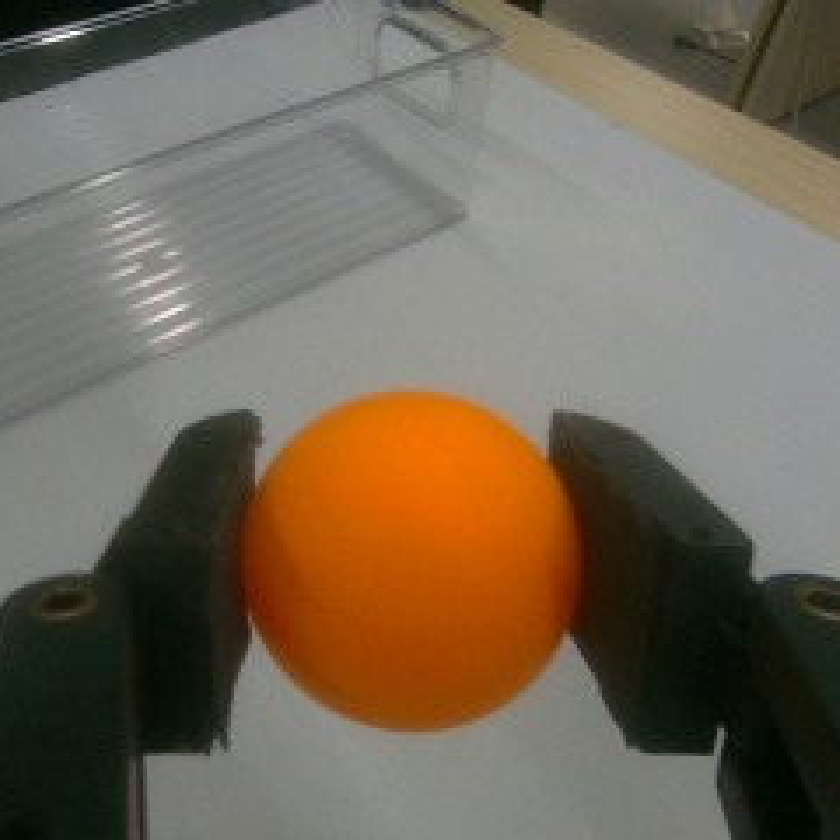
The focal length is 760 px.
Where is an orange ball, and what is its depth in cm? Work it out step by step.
Position in the image: (411, 530)
Opposite edges: (293, 441), (530, 679)
Size in pixels = √((530 - 293)² + (679 - 441)²) = 336 px
Physical size ≈ 3.6 cm
Depth = focal length × physical size / size in pixels = 760 × 3.6 / 336 = 8.1 cm
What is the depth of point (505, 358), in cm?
26.9
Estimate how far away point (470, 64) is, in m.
0.260
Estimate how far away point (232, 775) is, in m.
0.180
